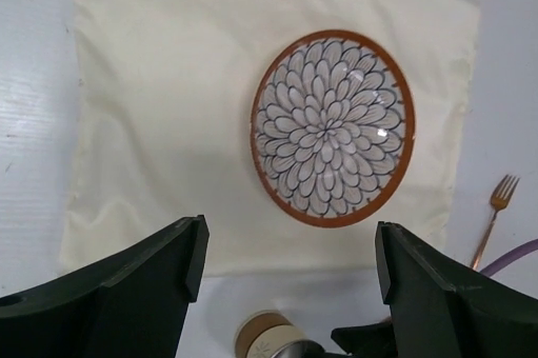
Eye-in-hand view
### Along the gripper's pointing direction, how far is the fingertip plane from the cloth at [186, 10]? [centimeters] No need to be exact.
~27 centimeters

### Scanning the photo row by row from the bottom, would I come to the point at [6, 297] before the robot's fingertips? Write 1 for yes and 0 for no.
1

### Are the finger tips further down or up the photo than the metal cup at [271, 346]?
up

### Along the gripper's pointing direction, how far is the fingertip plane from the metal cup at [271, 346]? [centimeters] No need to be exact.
~5 centimeters

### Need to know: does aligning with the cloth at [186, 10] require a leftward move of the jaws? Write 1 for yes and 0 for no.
1

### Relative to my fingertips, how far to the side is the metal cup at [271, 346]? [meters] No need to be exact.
left by 0.03 meters

